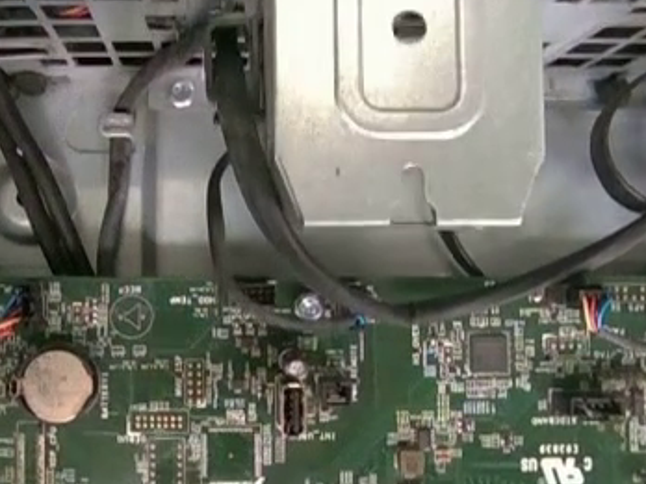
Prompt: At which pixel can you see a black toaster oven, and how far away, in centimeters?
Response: I can't find the black toaster oven in this picture.

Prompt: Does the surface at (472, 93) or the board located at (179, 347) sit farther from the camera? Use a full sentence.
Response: Ranking the surface at (472, 93) and the board located at (179, 347) by depth, the farther comes out as the board located at (179, 347).

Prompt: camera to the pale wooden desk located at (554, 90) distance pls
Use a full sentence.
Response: This image doesn't seem to have a pale wooden desk in it.

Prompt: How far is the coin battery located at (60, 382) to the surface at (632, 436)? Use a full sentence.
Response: The coin battery located at (60, 382) and the surface at (632, 436) are 16.3 cm apart.

